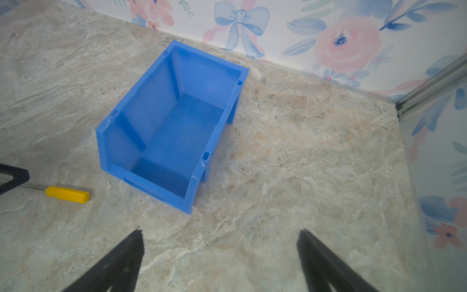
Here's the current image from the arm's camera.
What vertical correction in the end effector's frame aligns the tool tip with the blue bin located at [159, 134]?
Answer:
Go 45 mm down.
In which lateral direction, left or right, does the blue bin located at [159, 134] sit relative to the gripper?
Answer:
It's left for the blue bin located at [159, 134].
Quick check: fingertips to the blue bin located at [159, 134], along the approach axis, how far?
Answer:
254 mm in the pointing direction.
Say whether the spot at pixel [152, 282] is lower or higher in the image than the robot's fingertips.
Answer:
In the image, the spot at pixel [152, 282] appears lower than the robot's fingertips.
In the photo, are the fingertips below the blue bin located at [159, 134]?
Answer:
Yes.
